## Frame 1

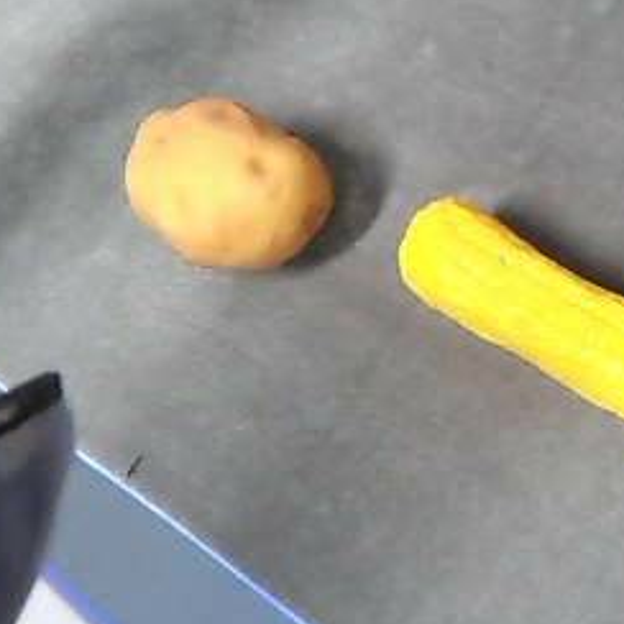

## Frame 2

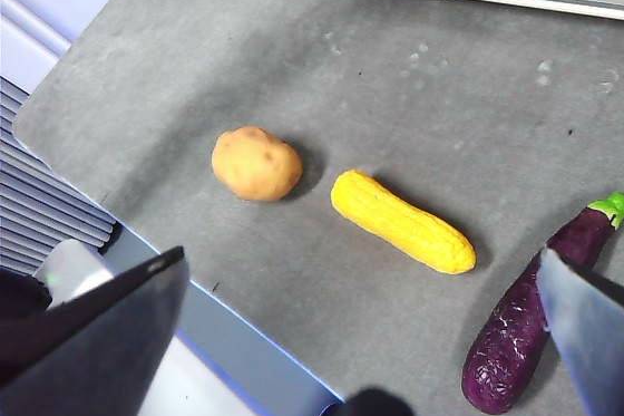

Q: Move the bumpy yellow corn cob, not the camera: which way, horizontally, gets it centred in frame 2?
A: left
